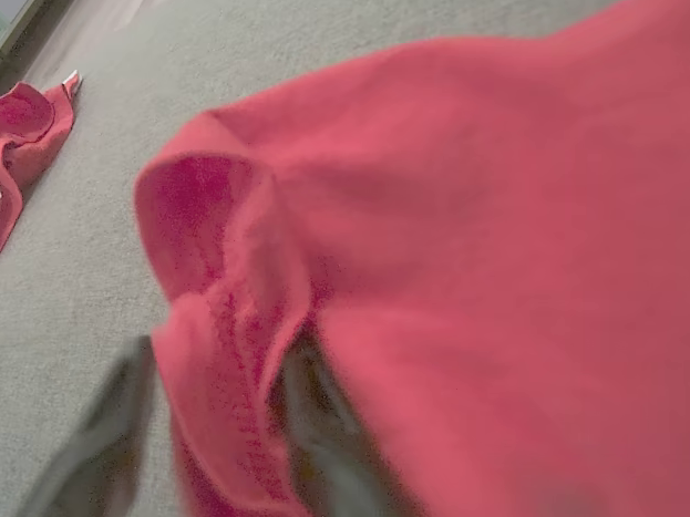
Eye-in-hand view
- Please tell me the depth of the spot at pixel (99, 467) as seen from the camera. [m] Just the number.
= 0.073
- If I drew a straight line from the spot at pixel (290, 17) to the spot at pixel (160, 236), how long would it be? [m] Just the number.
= 0.167
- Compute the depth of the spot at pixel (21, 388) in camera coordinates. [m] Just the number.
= 0.202
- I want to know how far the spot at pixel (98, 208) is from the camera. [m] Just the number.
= 0.243
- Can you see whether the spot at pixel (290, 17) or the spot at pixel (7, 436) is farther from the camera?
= spot at pixel (290, 17)
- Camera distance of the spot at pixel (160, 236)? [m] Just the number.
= 0.113
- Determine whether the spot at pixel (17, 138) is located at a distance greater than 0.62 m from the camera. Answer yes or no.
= No
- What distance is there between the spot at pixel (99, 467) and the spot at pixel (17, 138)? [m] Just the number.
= 0.302
